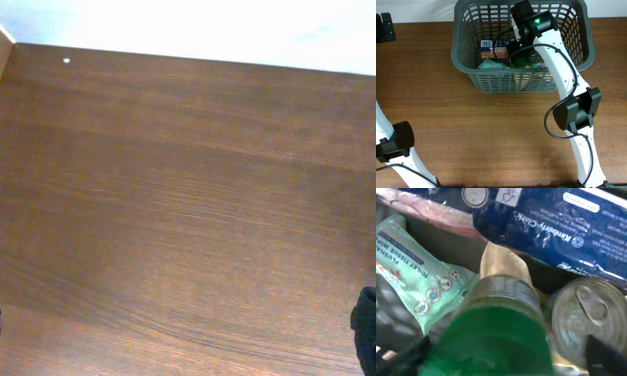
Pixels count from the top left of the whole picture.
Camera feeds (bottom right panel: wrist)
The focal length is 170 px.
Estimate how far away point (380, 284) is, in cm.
20.0
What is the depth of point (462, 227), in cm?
13.7
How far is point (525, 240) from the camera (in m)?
0.132
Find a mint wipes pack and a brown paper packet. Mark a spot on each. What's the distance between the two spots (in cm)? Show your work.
Mint wipes pack: pixel (402, 272), depth ≈ 15.1 cm
Brown paper packet: pixel (504, 266), depth ≈ 13.6 cm
Gap across the image ≈ 9.2 cm
Depth gap = 15.1 - 13.6 = 1.5 cm
Total distance = √(gap across the image² + depth gap²) = √(9.2² + 1.5²) = 9.3 cm
